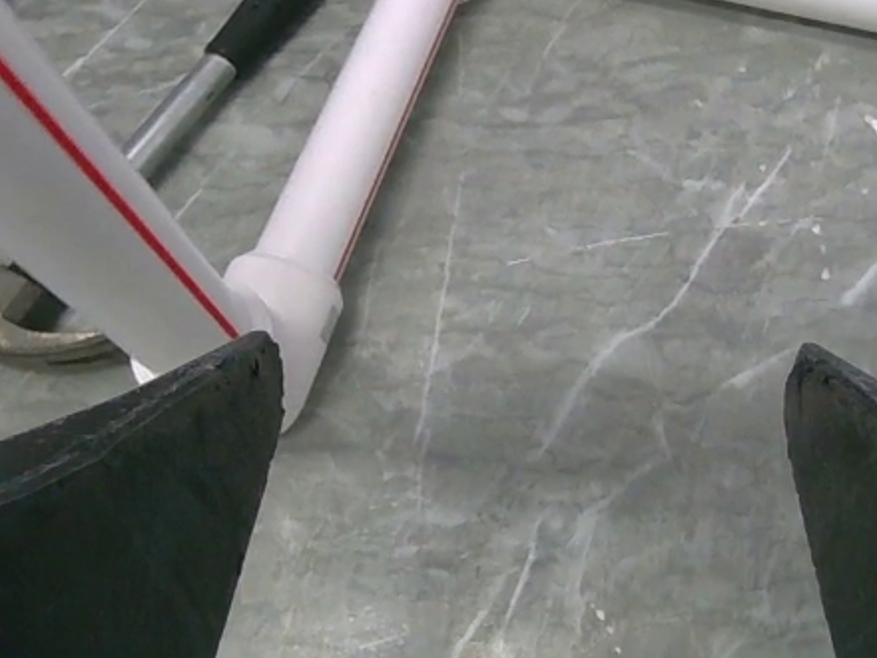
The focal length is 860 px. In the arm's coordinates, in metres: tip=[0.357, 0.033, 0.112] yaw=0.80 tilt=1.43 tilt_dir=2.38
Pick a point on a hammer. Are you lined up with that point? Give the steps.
Hammer: pixel (24, 320)
Where the gripper would land if lowered straight down: (548, 505)
Gap right in the picture ≈ -0.152 m
Gap up in the picture ≈ 0.047 m
Picture right, in the arm's axes = (cos(yaw), sin(yaw)) = (cos(0.80), sin(0.80)) = (0.697, 0.717)
Picture up, in the arm's axes = (-sin(yaw), cos(yaw)) = (-0.717, 0.697)
Move = gap right * picture right + gap up * picture up = -0.152 * (0.697, 0.717) + 0.047 * (-0.717, 0.697) = (-0.140, -0.076) m
Goal = tip + move = (0.357, 0.033) + (-0.140, -0.076) = (0.217, -0.043) m
Distance to move = sqrt((-0.140)^2 + (-0.076)^2) = 0.159 m
Lined up (within 0.02 m)? 0.159 >= 0.02, so no
